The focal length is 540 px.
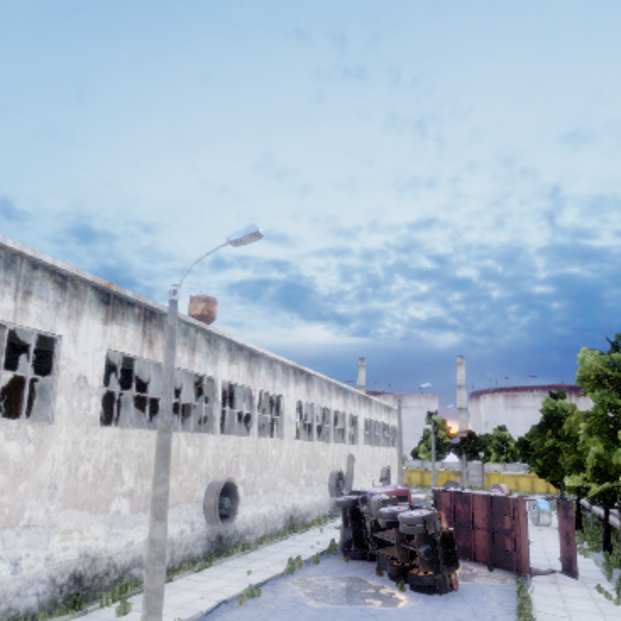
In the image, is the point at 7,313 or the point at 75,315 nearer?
the point at 7,313

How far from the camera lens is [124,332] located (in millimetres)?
18604

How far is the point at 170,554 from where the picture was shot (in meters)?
20.1

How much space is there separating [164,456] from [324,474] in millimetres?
27176

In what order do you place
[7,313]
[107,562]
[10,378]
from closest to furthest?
[7,313] → [107,562] → [10,378]

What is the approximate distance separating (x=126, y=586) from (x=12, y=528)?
5.00m

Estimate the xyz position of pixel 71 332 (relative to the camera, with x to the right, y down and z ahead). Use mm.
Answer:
(-7432, 740, 16205)

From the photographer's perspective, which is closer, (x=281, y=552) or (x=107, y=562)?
(x=107, y=562)

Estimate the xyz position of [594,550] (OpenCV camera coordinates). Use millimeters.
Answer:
(14971, 12918, 29368)

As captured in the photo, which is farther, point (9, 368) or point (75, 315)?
point (9, 368)

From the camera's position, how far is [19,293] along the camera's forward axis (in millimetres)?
14468

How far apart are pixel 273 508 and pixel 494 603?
1403 cm

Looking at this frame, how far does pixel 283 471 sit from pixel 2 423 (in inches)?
786

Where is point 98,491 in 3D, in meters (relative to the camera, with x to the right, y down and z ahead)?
(-6.88, 5.91, 16.70)

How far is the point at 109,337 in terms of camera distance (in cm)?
1782

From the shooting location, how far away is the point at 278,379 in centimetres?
3156

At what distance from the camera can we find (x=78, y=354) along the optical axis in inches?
645

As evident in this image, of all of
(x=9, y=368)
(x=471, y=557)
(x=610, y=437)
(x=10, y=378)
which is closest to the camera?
(x=10, y=378)

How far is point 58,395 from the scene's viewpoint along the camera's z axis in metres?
15.5

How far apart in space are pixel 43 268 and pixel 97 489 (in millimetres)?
7196

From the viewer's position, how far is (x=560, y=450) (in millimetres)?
29649

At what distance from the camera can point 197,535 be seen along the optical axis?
22.0 meters

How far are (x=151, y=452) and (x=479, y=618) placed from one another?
40.0 feet
